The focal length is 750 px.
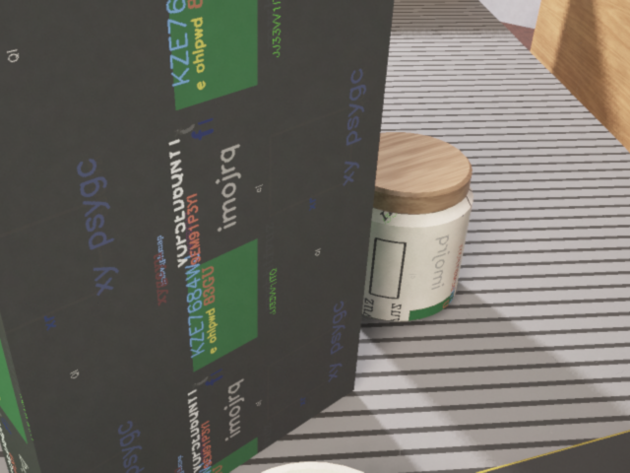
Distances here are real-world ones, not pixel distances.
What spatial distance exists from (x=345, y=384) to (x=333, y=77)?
18.9cm

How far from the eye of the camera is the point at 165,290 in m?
0.286

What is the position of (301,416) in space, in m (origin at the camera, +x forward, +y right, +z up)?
(0.400, -0.007, -0.096)

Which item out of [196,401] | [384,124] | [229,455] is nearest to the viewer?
[196,401]

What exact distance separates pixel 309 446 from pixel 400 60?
1.851 ft

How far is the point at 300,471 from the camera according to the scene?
0.278 meters

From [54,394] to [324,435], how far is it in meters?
0.171

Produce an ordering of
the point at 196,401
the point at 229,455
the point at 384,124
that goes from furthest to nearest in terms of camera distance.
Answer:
the point at 384,124 > the point at 229,455 > the point at 196,401

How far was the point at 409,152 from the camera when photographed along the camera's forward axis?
46.4 centimetres

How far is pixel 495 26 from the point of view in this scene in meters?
0.964

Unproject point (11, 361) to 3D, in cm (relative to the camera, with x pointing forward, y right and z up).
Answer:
(25.2, -10.4, -4.3)

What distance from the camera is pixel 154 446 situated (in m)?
0.325

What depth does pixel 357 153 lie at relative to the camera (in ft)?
1.086

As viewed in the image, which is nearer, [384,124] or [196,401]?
[196,401]

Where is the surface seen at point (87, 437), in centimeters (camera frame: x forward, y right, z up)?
(29.3, -9.0, -8.0)

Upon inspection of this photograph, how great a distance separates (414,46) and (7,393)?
716mm

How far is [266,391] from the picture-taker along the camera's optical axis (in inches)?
14.42

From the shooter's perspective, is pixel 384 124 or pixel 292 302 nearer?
pixel 292 302

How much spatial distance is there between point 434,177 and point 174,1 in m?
0.240

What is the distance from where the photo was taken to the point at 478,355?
1.501 feet

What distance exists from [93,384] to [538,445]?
9.55 inches

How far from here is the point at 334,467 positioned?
0.279 m
